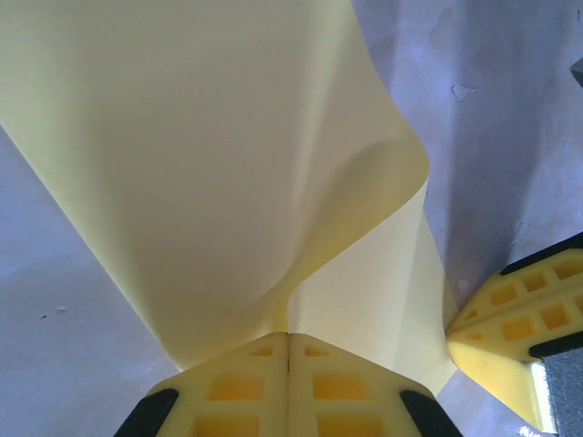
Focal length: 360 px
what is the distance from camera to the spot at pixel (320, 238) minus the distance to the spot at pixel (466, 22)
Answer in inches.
Approx. -1.2 inches
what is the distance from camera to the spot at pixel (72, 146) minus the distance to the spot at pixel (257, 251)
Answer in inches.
Approx. -1.0 inches
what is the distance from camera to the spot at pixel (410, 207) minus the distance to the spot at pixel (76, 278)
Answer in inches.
Approx. 2.1 inches
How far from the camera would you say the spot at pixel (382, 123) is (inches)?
Approx. 4.7 inches
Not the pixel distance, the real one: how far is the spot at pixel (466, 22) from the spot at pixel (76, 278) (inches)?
Approx. 6.3 inches
